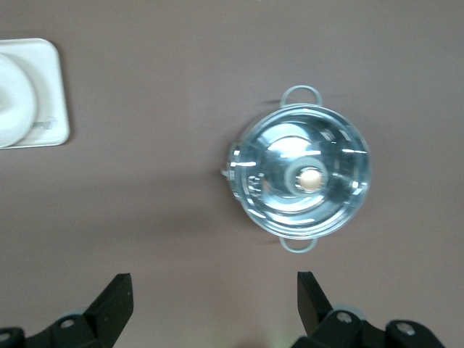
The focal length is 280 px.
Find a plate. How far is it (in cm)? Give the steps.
Position in the image: (18, 101)
Endpoints: (18, 66), (18, 141)
Size in the image = 141 - 66 = 75 px
Actual size ≈ 15.7 cm
Distance from the camera = focal length * actual size / size in the image = 280 * 15.7 / 75 = 58.6 cm
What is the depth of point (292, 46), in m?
0.59
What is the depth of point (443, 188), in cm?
64.0
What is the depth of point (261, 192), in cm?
53.6
